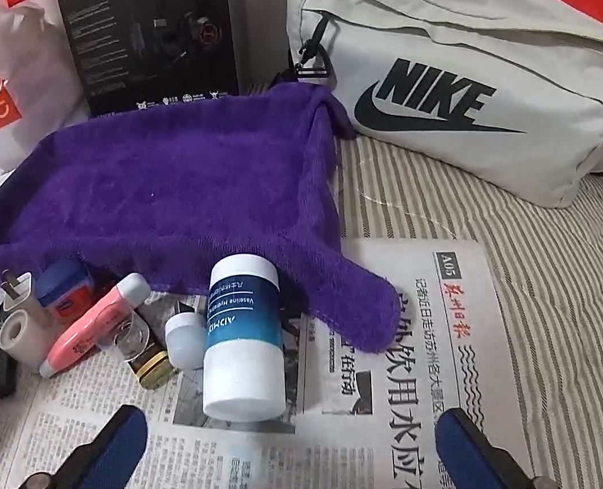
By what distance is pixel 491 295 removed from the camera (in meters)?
0.182

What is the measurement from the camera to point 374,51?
0.257 meters

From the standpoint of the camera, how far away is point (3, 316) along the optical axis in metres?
0.180

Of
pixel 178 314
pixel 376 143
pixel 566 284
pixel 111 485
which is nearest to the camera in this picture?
pixel 111 485

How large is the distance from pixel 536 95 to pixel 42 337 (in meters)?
0.372

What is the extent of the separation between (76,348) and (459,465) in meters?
0.193

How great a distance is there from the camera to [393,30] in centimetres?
25.0

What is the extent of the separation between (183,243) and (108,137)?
0.256m

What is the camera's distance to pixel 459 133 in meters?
0.260

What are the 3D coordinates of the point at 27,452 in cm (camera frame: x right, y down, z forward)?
(-15.5, 10.7, 12.3)

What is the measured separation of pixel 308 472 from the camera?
0.126 meters

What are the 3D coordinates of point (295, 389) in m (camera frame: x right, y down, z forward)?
(-0.003, 0.069, 0.156)

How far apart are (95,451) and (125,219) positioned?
0.214 metres

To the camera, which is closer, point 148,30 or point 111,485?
point 111,485

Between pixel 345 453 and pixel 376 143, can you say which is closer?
pixel 345 453

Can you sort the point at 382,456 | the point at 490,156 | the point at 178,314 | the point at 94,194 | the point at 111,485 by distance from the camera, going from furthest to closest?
the point at 94,194 → the point at 490,156 → the point at 178,314 → the point at 382,456 → the point at 111,485

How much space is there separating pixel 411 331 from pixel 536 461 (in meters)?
0.099

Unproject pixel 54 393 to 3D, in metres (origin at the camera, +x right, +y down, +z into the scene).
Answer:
(-0.144, 0.080, 0.152)

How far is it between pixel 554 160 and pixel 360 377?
0.769 feet

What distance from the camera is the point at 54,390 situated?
15.4cm

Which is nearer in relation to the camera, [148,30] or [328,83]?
[328,83]

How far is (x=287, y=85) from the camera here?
32.7cm

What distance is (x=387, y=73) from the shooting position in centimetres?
26.1
